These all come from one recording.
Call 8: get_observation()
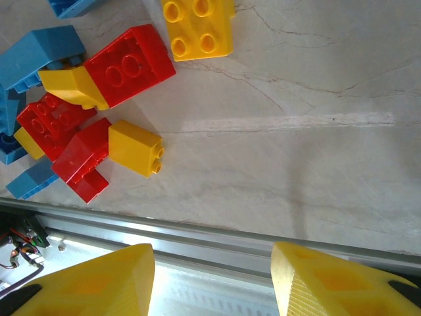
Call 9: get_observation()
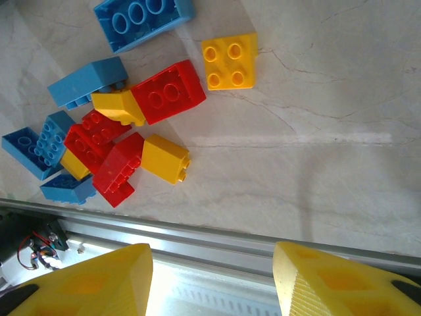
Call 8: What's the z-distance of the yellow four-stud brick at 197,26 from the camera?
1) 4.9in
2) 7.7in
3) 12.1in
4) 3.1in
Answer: 1
